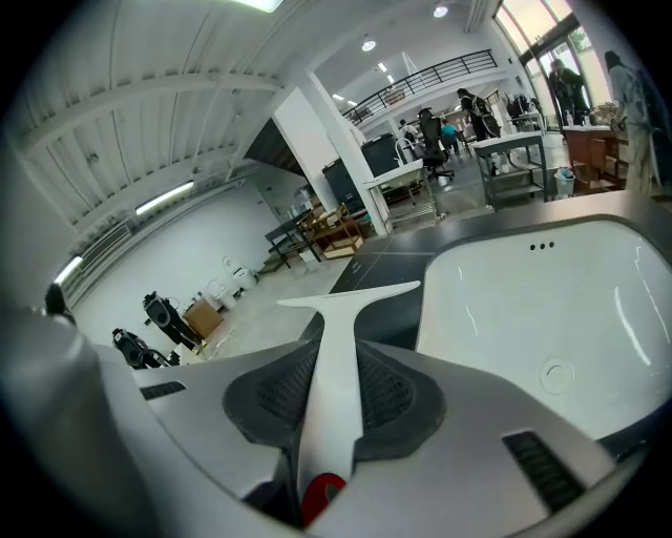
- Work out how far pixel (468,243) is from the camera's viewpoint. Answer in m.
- 0.25 metres
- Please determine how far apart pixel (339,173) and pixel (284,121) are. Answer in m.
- 1.46 metres
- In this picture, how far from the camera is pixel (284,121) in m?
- 2.19 metres
